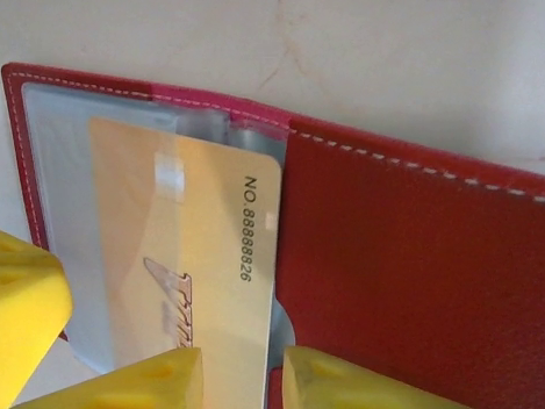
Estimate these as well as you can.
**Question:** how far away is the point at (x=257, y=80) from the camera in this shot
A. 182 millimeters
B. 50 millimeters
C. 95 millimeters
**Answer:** C

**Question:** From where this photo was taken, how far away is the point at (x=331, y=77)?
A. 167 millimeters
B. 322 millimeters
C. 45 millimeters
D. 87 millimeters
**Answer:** D

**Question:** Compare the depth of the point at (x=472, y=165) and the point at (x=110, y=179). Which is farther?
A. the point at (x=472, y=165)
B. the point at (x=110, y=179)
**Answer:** B

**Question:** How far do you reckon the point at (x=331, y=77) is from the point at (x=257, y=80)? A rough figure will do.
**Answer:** 17 millimeters

